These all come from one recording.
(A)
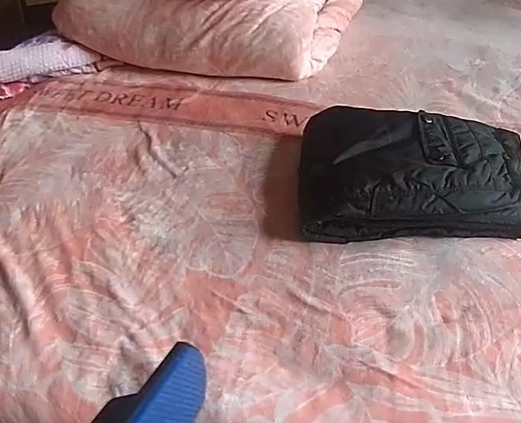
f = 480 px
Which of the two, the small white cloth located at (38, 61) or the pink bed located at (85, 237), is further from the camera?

Looks like the small white cloth.

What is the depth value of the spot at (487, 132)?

69.0 cm, roughly.

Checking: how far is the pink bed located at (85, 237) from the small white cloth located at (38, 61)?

Best guess: 59.9 cm.

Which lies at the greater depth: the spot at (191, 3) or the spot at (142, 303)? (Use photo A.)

The spot at (191, 3) is more distant.

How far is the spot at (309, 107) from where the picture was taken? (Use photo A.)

Depth: 89.0 cm.

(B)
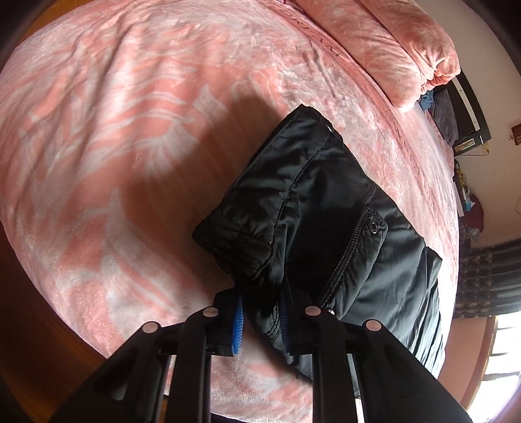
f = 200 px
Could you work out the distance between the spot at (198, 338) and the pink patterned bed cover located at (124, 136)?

They're about 14.3 cm apart.

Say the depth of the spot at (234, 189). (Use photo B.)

Roughly 11.7 cm from the viewpoint.

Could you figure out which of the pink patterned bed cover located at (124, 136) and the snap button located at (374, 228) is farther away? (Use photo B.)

The snap button, it's more distant.

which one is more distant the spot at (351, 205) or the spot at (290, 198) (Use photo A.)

Looks like the spot at (290, 198).

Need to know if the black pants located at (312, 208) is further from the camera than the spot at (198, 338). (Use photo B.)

yes

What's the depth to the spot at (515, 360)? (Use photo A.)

Somewhere near 46.4 cm.

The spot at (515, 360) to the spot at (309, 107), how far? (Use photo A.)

Close to 59.1 cm.

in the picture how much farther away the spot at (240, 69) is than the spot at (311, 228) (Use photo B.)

4.0 cm behind.

